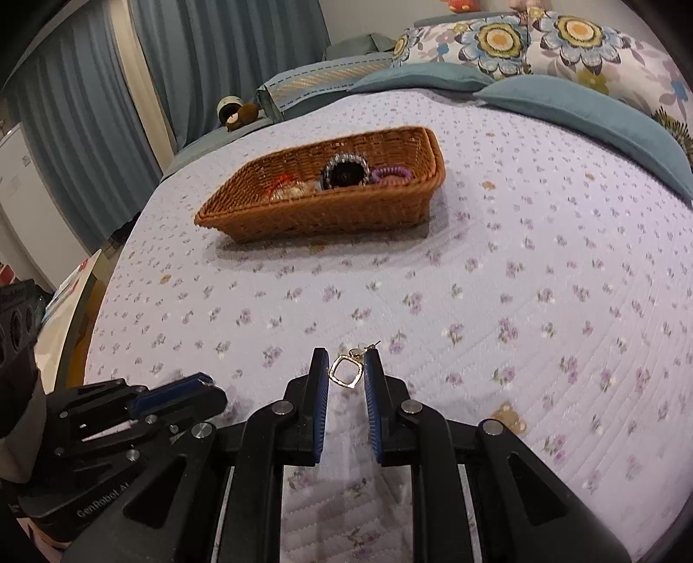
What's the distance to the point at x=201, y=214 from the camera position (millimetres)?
281 millimetres.
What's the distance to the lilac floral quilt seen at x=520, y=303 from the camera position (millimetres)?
164 millimetres.
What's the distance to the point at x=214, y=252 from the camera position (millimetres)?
314 millimetres.
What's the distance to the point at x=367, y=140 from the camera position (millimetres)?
333 millimetres.
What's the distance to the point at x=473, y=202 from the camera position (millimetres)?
262 millimetres.
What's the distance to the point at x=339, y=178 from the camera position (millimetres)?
286 millimetres.
